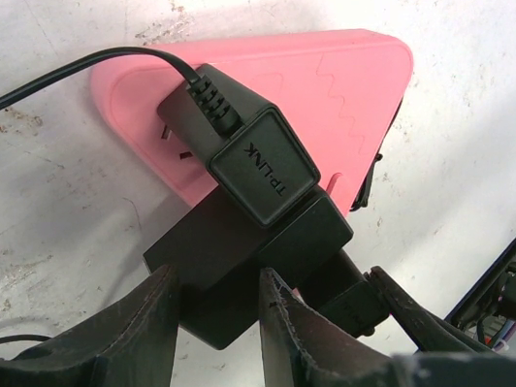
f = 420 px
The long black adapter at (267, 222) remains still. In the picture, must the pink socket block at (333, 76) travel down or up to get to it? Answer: Down
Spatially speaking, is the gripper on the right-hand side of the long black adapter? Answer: No
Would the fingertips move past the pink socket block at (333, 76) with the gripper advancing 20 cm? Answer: Yes
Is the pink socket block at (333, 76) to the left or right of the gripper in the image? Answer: Right
